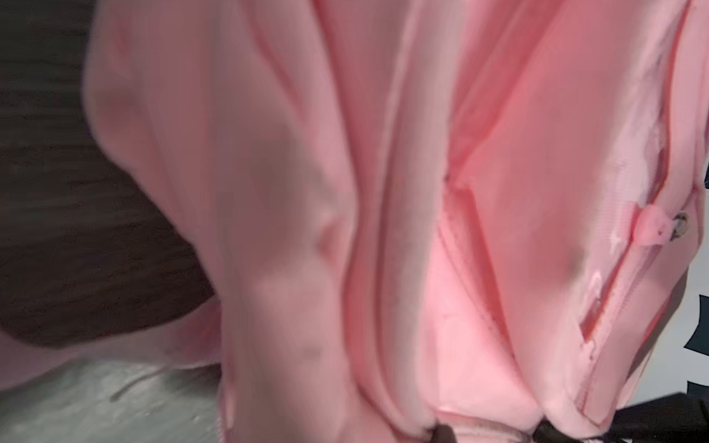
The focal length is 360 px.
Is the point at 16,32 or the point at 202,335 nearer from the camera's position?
the point at 16,32

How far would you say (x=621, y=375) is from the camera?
14.0 cm

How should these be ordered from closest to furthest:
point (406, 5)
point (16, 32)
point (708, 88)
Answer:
point (406, 5)
point (16, 32)
point (708, 88)

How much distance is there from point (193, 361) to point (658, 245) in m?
0.18

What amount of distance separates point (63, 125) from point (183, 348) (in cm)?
5.9

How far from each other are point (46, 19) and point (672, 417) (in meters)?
0.24

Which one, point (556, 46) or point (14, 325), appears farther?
point (14, 325)

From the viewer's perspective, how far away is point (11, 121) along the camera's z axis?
0.08 m

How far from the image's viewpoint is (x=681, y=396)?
0.14m

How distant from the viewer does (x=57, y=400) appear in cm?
9.4

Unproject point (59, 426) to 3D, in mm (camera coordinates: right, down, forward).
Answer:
(-67, 45, 95)

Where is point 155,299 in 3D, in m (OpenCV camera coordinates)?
(-0.051, 0.020, 0.105)

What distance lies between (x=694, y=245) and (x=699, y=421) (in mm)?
73

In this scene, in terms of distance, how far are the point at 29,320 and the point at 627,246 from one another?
18.1 centimetres

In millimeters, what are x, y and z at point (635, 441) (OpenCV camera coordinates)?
(131, 96, 144)

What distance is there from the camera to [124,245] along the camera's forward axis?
0.10 meters

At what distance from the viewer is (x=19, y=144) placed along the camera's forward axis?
0.08m

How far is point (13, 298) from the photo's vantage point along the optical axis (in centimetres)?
8.7

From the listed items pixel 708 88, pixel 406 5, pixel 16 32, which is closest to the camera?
pixel 406 5

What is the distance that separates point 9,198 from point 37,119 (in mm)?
15

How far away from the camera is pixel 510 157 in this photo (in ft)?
0.21

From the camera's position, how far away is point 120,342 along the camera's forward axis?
101 millimetres
